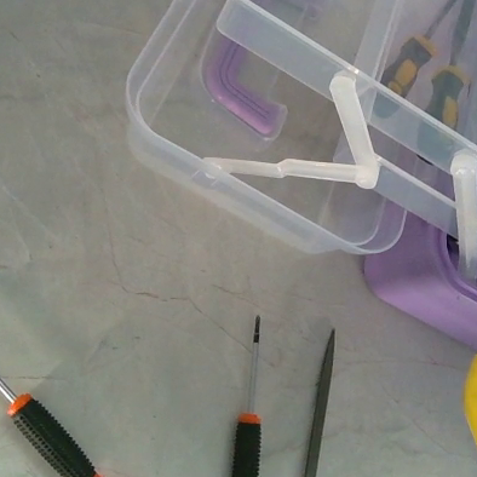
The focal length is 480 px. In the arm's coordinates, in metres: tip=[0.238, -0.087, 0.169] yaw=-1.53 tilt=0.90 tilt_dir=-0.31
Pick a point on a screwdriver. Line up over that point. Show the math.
Screwdriver: at (52, 442)
Going straight down, the gripper lands at: (94, 386)
Offset right in the picture ≈ -0.017 m
Offset up in the picture ≈ -0.022 m
Picture right, in the arm's axes = (cos(yaw), sin(yaw)) = (cos(-1.53), sin(-1.53)) = (0.041, -0.999)
Picture up, in the arm's axes = (-sin(yaw), cos(yaw)) = (0.999, 0.041)
Move = offset right × picture right + offset up × picture up = -0.017 × (0.041, -0.999) + (-0.022) × (0.999, 0.041) = (-0.023, 0.016) m
Target = tip + move = (0.238, -0.087) + (-0.023, 0.016) = (0.215, -0.071) m
Length of the move = √((-0.023)² + 0.016²) = 0.028 m
Lined up already (within 0.02 m)? 0.028 ≥ 0.02, so no
